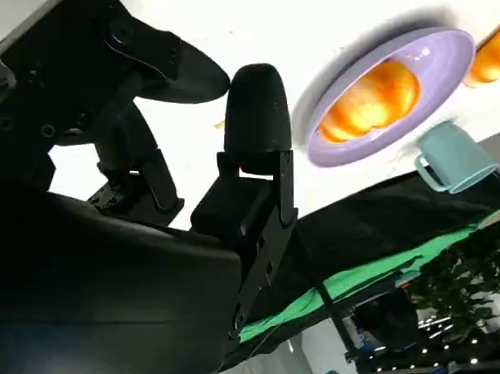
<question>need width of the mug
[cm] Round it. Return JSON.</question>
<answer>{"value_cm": 9}</answer>
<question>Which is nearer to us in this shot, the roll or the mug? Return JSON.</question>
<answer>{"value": "roll"}</answer>
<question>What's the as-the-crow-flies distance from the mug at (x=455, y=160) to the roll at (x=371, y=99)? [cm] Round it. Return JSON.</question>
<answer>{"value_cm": 29}</answer>
